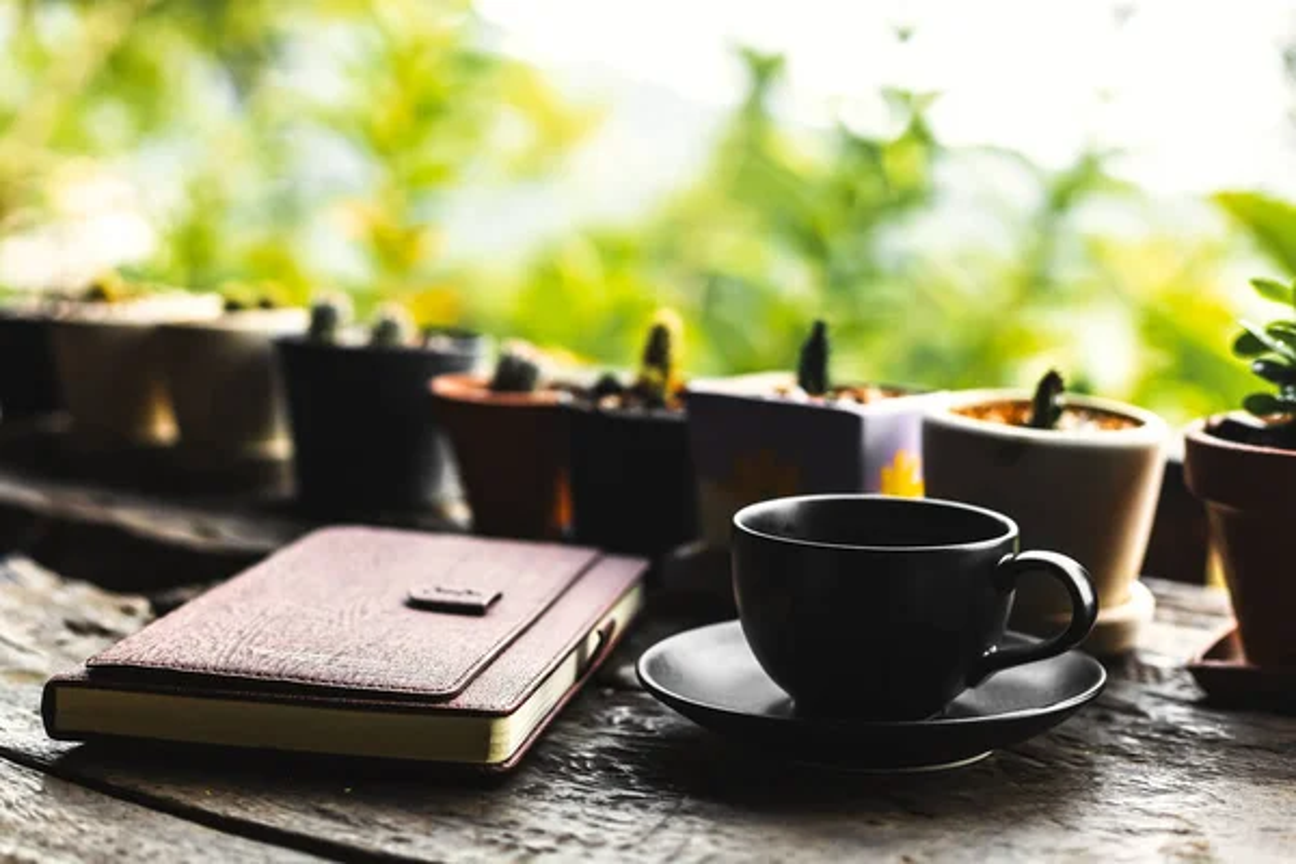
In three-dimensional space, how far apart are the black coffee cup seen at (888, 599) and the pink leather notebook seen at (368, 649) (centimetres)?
17.1 cm
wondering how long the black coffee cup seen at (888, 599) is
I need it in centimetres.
10.7 cm
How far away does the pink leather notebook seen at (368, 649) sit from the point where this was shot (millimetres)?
671 mm
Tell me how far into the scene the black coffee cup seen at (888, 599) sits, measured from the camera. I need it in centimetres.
61.3 cm
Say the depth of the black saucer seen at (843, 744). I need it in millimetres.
619 mm
